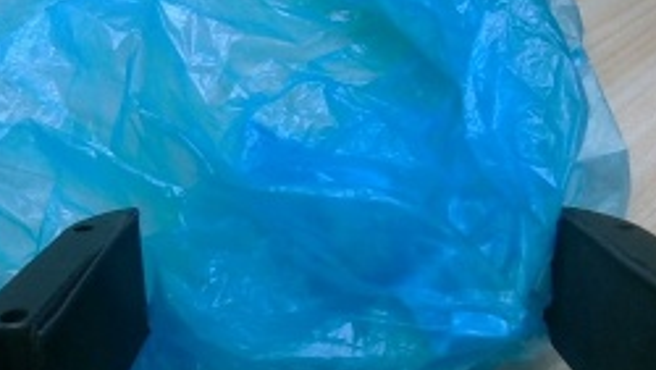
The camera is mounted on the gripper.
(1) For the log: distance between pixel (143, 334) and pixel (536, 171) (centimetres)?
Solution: 7 centimetres or so.
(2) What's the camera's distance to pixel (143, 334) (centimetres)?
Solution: Looks like 9 centimetres.
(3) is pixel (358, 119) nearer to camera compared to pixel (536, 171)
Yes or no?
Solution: No.
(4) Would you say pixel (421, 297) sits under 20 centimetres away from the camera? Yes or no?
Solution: Yes.
